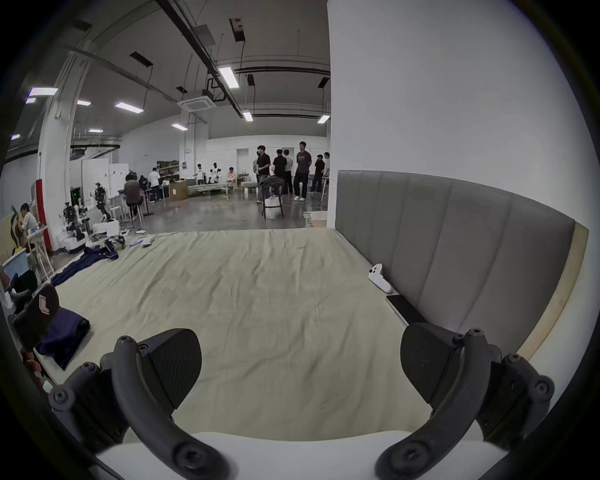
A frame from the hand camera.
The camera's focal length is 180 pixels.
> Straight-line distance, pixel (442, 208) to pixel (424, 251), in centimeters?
Roughly 12.7 centimeters in a straight line.
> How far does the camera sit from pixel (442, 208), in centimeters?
I'd estimate 33.6 centimeters.
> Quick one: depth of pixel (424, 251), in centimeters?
40.2 centimeters or so.
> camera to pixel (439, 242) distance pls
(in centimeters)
Around 34.9 centimeters.
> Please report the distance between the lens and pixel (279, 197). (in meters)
About 3.177 meters.
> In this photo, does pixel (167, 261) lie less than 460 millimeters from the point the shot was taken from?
No.
